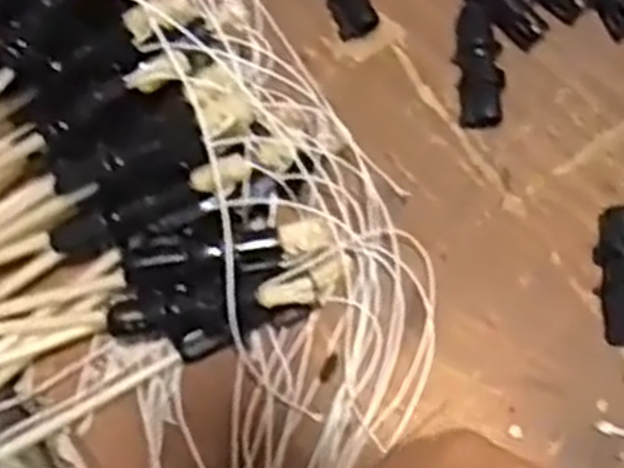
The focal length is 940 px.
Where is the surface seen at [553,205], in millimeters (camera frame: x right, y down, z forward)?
(123, -14, 471)

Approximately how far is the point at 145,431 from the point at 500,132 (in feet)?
0.738

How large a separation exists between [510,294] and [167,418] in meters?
0.169

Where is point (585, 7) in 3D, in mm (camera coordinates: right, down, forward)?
(152, -126, 505)

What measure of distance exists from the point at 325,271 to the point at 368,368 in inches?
1.96

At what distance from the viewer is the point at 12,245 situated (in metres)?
0.433

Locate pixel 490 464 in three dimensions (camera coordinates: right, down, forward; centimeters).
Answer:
(6.0, 7.7, 31.9)

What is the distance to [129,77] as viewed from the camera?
1.352 ft

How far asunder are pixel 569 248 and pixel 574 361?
0.057m

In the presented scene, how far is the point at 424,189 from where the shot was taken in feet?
1.573

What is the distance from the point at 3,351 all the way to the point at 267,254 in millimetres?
119

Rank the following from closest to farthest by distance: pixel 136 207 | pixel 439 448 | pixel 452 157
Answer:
1. pixel 439 448
2. pixel 136 207
3. pixel 452 157

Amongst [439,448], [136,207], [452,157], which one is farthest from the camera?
[452,157]

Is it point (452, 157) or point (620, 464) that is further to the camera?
point (452, 157)

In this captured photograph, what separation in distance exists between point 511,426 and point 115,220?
200mm

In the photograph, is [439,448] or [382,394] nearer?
[439,448]

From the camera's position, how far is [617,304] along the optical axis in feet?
1.438

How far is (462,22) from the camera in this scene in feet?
1.628

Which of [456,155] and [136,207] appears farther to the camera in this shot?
[456,155]

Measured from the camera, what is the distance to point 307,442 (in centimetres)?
43.3

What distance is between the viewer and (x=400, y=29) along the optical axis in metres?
0.504

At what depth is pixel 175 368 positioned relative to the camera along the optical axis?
17.45 inches

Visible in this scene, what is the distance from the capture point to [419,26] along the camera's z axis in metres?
0.504
